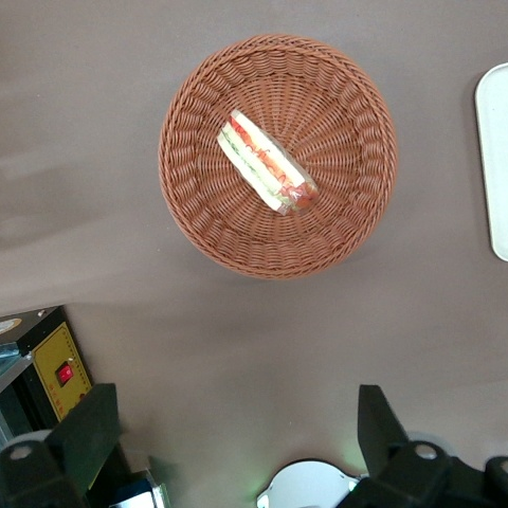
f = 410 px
Advance the TCP 0.78 m along its approach direction: would it remain short of the round reddish-brown basket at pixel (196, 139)?
Answer: no
Advance the TCP 0.2 m along its approach direction: would it remain short of the sandwich?
Answer: yes
How far sideways must you move the gripper to be aligned with the sandwich? No need to be exact.
Answer: right: 0.01 m
